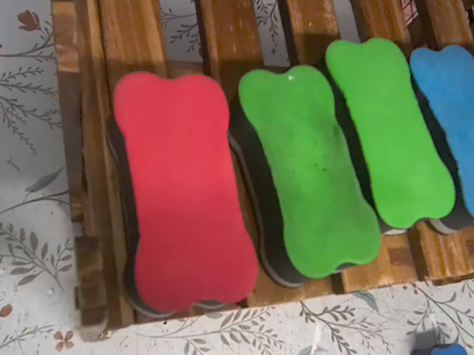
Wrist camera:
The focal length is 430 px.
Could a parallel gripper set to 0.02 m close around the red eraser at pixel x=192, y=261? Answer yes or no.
no
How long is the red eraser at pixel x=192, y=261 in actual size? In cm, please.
around 6.5 cm
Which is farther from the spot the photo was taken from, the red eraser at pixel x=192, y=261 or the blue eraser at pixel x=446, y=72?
the blue eraser
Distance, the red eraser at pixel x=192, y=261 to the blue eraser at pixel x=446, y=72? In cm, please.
around 13.3 cm
